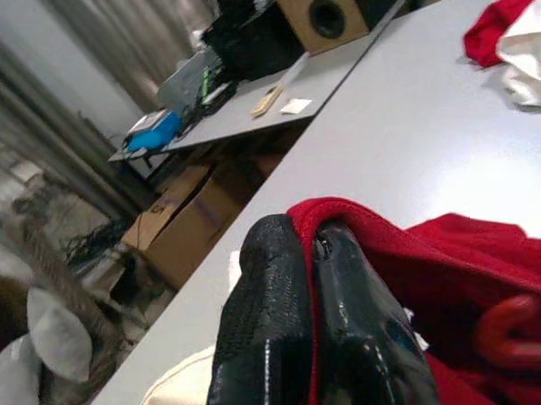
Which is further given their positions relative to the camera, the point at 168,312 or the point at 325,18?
the point at 325,18

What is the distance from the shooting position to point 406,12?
1007 millimetres

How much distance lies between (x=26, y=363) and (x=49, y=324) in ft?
0.783

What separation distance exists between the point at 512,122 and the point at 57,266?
1.188 m

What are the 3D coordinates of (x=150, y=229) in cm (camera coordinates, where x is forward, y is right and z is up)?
(128.8, -42.1, -9.5)

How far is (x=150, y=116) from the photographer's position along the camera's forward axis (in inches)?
55.66

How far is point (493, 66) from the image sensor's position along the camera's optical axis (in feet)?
1.716

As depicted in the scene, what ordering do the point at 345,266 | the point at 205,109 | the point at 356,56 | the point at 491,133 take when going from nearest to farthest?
the point at 345,266, the point at 491,133, the point at 356,56, the point at 205,109

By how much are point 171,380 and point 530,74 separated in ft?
1.716

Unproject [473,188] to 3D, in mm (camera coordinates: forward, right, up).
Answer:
(395, 218, 15)

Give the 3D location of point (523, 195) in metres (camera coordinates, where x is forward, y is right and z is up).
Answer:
(0.354, 0.244, 0.007)

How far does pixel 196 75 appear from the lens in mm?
1411

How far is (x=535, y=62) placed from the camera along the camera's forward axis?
1.362 feet

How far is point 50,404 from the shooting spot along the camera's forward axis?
1141 mm

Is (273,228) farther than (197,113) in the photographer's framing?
No

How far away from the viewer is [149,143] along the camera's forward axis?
4.459ft

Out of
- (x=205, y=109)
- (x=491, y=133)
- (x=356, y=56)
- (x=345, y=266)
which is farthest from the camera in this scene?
(x=205, y=109)

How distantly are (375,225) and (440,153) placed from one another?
0.420m

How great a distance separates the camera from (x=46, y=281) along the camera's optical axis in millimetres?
1095

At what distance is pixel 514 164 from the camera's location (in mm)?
385

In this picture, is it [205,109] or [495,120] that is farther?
[205,109]

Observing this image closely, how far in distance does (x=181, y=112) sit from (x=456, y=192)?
1.192 meters

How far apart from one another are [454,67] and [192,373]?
58.3 centimetres
